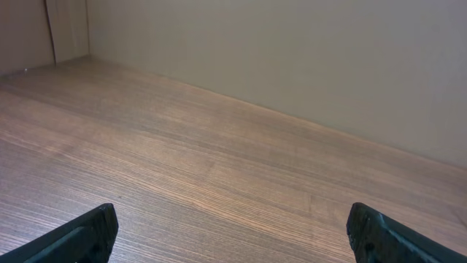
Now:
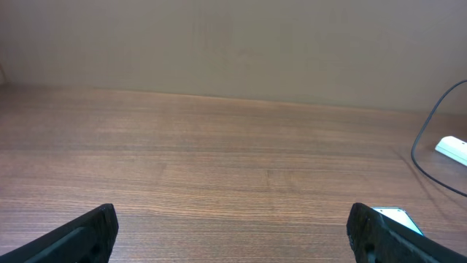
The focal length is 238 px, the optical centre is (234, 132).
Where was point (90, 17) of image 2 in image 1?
[174, 11]
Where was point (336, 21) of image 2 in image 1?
[414, 60]
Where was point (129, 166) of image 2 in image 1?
[180, 156]
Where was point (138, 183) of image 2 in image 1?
[186, 174]
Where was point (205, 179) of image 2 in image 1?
[248, 187]
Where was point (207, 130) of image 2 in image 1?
[256, 140]
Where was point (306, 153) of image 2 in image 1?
[352, 189]
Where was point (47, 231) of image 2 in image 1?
[103, 196]
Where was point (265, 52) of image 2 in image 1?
[330, 77]
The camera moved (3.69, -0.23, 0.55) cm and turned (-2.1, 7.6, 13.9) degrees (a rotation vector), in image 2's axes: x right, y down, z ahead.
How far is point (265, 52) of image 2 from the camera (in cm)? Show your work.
Match in image 1: (330, 77)
Lens distortion: small
Corrected for the turn = (330, 77) rotated by (2.1, -7.6, -13.9) degrees = (280, 53)
Disparity in x = 280 - 265 = 15 px
Pixels from centre = 280 - 234 = 46 px
Depth = (focal length · move right - pixels from centre · move ahead) / disparity = (238 · 3.69 - 46 · 0.55) / 15 = (878.22 - 25.3) / 15 = 852.92 / 15 = 56.9 cm
